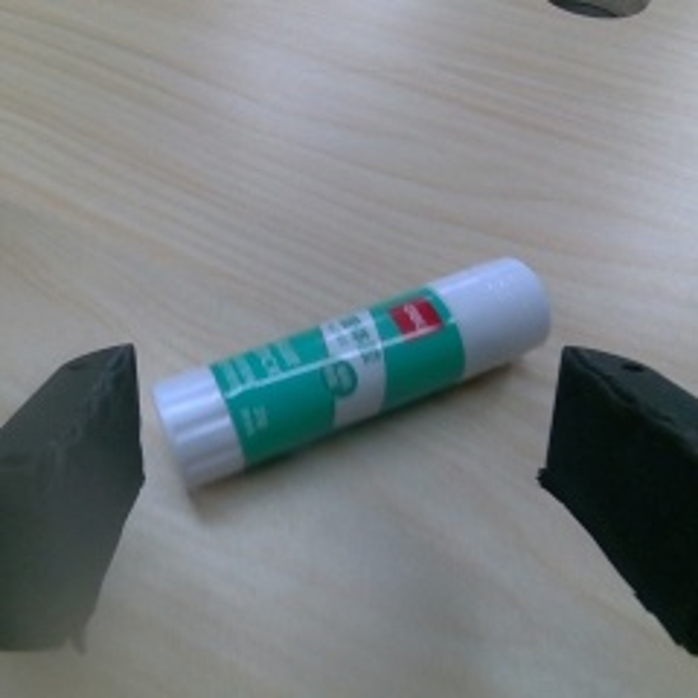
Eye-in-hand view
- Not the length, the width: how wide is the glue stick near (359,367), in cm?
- Approximately 2.4 cm
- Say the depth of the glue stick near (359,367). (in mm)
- Approximately 144 mm
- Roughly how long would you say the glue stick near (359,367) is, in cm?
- Approximately 9.6 cm
